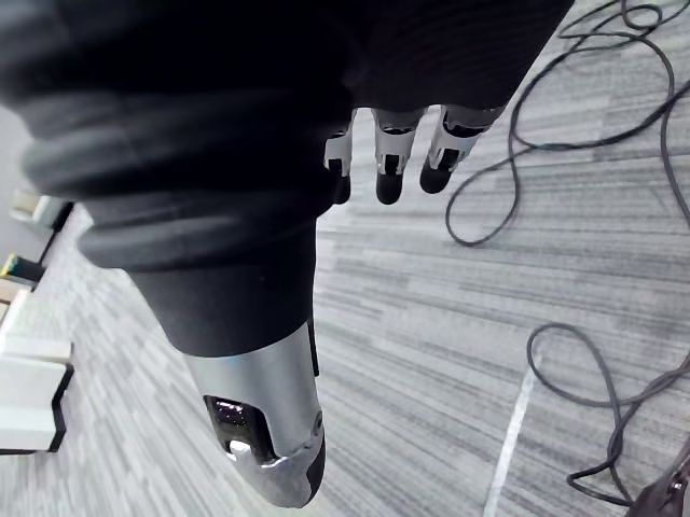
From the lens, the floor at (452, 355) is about 55 cm away.
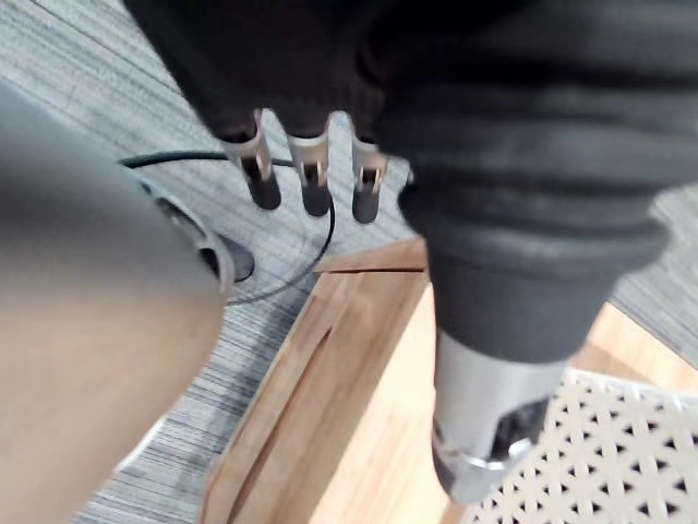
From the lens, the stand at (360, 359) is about 23 cm away.
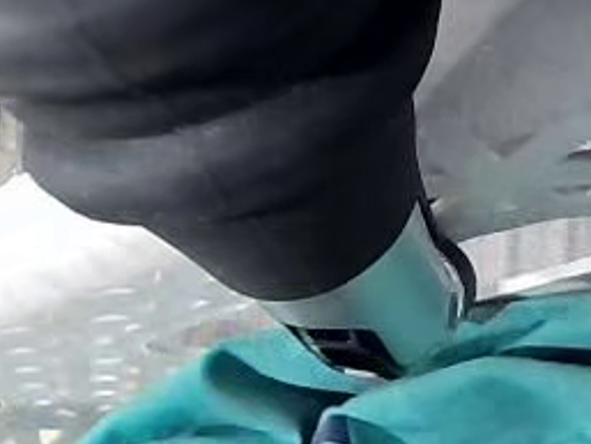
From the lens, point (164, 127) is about 7 cm away.
